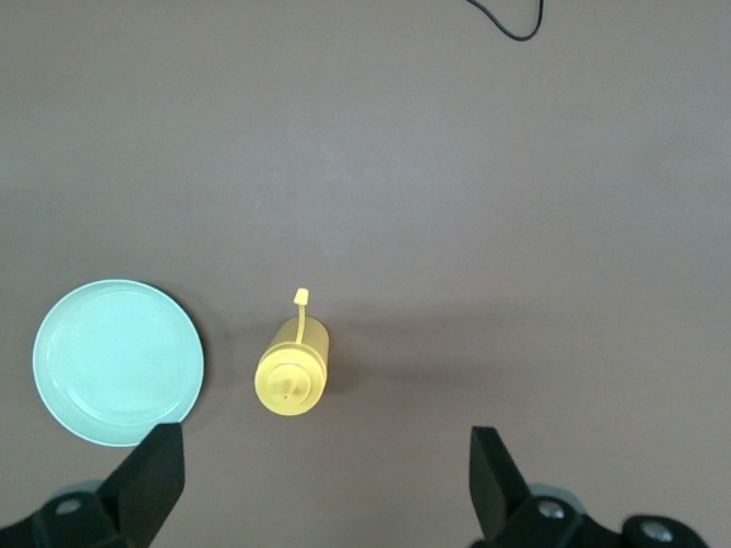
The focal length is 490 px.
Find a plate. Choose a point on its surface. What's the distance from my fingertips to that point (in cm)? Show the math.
Where the fingertips would meet: pixel (331, 438), depth ≈ 16.4 cm
Plate: pixel (116, 362), depth ≈ 58.4 cm
Ahead = object depth − fingertip depth = 58.4 − 16.4 = 42.0 cm
Right of the fingertips ≈ -28.5 cm
Down from the fingertips ≈ 6.3 cm
Straight-line distance = √(ahead² + right² + down²) = √(42.0² + (-28.5)² + 6.3²) = 51.1 cm
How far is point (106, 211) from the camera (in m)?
0.58
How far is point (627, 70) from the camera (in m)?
0.58
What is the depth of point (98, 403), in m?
0.58
